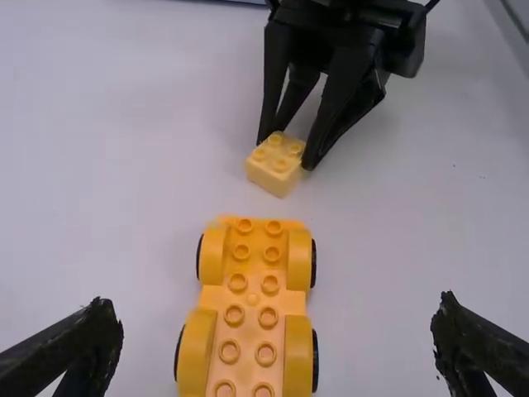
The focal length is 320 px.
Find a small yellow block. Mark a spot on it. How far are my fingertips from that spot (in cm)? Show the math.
Where the fingertips would meet: pixel (273, 318), depth ≈ 9.5 cm
Small yellow block: pixel (273, 165), depth ≈ 20.6 cm
Forward = object depth - fingertip depth = 20.6 - 9.5 = 11.1 cm
Right of the fingertips ≈ 0.1 cm
Down from the fingertips ≈ -5.7 cm
Distance = √(forward² + right² + down²) = √(11.1² + 0.1² + (-5.7)²) = 12.5 cm
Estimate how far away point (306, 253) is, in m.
0.16
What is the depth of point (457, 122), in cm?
26.7
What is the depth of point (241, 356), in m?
0.14
